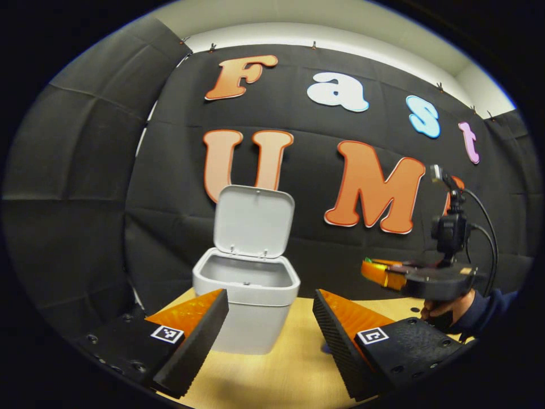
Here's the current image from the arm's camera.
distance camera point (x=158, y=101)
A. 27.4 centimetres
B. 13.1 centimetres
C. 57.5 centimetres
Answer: C
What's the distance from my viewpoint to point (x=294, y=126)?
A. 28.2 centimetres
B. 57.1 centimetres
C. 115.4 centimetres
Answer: B
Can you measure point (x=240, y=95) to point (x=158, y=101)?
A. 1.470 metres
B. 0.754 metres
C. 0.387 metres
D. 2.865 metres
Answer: C
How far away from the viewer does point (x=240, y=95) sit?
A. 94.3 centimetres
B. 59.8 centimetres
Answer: B
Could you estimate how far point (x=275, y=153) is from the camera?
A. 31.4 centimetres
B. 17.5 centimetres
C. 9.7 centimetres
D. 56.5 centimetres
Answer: D
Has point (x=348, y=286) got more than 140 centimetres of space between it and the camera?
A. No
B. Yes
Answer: A
